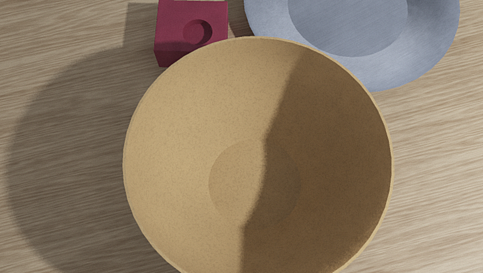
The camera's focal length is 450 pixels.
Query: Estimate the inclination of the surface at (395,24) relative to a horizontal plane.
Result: 0 degrees
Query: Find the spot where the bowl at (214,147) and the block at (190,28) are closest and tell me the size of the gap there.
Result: 1.5in
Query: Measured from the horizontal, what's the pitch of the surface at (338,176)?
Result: 45 degrees
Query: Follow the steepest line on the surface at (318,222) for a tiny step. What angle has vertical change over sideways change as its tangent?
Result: 44 degrees
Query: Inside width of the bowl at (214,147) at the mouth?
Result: 7.7in
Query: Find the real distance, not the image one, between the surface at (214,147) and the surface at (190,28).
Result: 4.9in
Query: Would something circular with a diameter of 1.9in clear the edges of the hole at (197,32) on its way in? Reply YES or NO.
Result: NO
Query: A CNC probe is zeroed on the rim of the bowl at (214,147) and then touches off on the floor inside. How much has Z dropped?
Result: 3.6in
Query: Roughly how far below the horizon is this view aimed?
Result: 70 degrees
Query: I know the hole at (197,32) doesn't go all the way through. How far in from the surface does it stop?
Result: 0.3in
